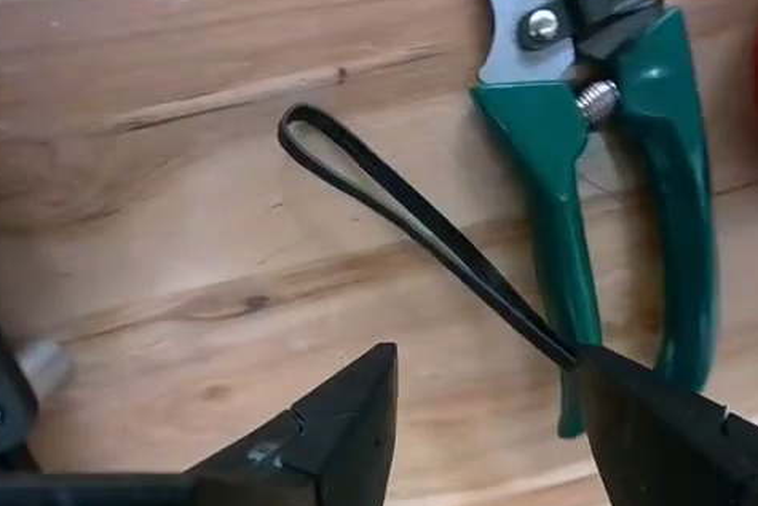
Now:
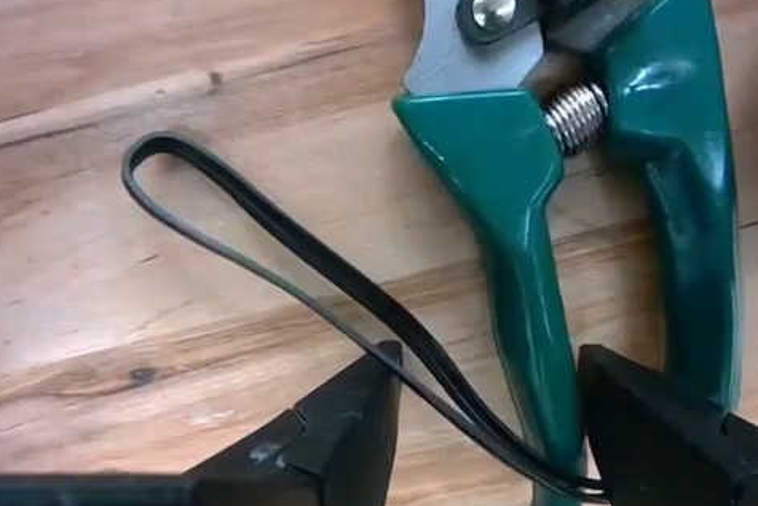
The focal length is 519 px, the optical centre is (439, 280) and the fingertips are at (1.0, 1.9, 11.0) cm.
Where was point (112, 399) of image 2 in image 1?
[230, 323]
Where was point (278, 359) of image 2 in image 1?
[364, 293]
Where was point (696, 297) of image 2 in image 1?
[685, 253]
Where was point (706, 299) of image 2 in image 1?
[692, 255]
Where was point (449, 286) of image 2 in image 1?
[504, 234]
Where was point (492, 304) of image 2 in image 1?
[536, 251]
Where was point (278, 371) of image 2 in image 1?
[362, 303]
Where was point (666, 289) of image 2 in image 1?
[663, 245]
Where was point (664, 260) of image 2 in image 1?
[660, 220]
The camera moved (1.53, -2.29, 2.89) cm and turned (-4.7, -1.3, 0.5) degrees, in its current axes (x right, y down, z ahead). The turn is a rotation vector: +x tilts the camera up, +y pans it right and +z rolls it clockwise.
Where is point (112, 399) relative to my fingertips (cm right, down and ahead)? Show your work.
In image 1: (230, 323)
Lens distortion: small
With the camera's turn undone = (230, 323) rotated by (4.7, 1.3, -0.5) degrees = (244, 282)
Disparity in x = 244 - 112 = 132 px
Pixels from centre = 244 - 439 = -195 px
Depth = (focal length * move right - pixels from centre * move ahead) / disparity = (519 * 1.53 - (-195) * 2.89) / 132 = (794.07 - (-563.55)) / 132 = 1357.62 / 132 = 10.3 cm
Right of the camera = (x - centre x) * depth / focal length = (112 - 439) * 10.3 / 519 = -6.5 cm
Down from the camera = (y - centre y) * depth / focal length = (399 - 280) * 10.3 / 519 = 2.4 cm
From the fingertips = (right, down, depth) - fingertips = (-6.5, 2.4, 10.3) - (1.0, 1.9, 11.0) = (-7.5, 0.5, -0.7) cm
Is that point where the fingertips would close? no
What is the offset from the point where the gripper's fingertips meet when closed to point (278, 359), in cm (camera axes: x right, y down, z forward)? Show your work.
In image 1: (364, 293)
Lens distortion: small
With the camera's turn undone = (364, 293) rotated by (4.7, 1.3, -0.5) degrees = (376, 251)
Disparity in y = 251 - 359 = -108 px
Pixels from centre = 251 - 280 = -29 px
Depth = (focal length * move down - pixels from centre * move ahead) / disparity = (519 * (-2.29) - (-29) * 2.89) / (-108) = (-1188.51 - (-83.81)) / (-108) = -1104.7 / (-108) = 10.2 cm
Right of the camera = (x - centre x) * depth / focal length = (278 - 439) * 10.2 / 519 = -3.2 cm
Down from the camera = (y - centre y) * depth / focal length = (359 - 280) * 10.2 / 519 = 1.6 cm
From the fingertips = (right, down, depth) - fingertips = (-3.2, 1.6, 10.2) - (1.0, 1.9, 11.0) = (-4.2, -0.3, -0.8) cm
Is that point where the fingertips would close? maybe
